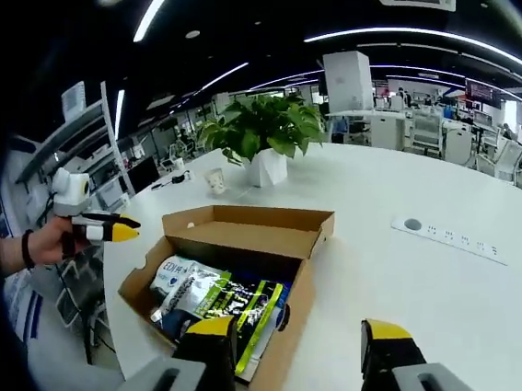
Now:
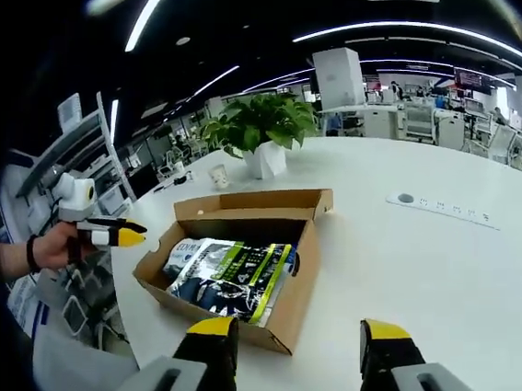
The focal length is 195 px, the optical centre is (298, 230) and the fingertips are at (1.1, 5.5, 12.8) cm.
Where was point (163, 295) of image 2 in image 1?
[147, 321]
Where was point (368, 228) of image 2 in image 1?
[370, 258]
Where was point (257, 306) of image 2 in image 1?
[242, 355]
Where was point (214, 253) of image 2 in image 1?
[200, 282]
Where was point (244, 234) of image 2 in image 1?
[234, 260]
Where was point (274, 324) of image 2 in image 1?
[258, 382]
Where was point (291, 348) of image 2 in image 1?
out of view
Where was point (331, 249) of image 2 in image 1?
[328, 278]
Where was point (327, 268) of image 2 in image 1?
[321, 302]
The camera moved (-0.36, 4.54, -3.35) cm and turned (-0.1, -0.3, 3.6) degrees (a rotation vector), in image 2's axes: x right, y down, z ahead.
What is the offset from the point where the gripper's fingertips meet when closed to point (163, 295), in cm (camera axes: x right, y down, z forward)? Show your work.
In image 1: (147, 321)
Lens distortion: too large to triangulate
Estimated depth ≈ 22.1 cm
Right of the camera ≈ -19.6 cm
Down from the camera ≈ 9.5 cm
Offset = (right, down, depth) − fingertips = (-19.6, 9.5, 22.1) − (1.1, 5.5, 12.8) = (-20.7, 4.0, 9.3) cm
Is that point where the fingertips would close? no
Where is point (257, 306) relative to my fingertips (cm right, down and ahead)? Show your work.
In image 1: (242, 355)
Lens distortion: too large to triangulate
Estimated depth ≈ 18.9 cm
Right of the camera ≈ -4.3 cm
Down from the camera ≈ 8.0 cm
Offset = (right, down, depth) − fingertips = (-4.3, 8.0, 18.9) − (1.1, 5.5, 12.8) = (-5.4, 2.5, 6.1) cm
Is that point where the fingertips would close? no
